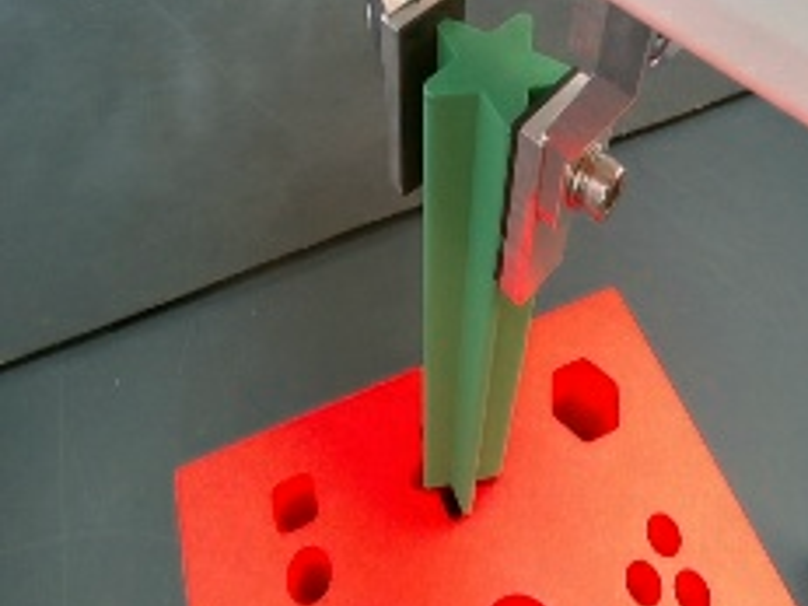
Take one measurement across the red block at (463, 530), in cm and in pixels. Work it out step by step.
True size ≈ 24.2 cm
Edges: (183, 530), (750, 530)
Size in pixels = 750 - 183 = 567 px
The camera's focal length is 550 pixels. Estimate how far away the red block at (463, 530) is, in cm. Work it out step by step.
Depth = focal length · true size / size in pixels = 550 · 24.2 / 567 = 23.5 cm
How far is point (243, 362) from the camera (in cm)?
32.4
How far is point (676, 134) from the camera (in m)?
0.437
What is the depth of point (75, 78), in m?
0.302
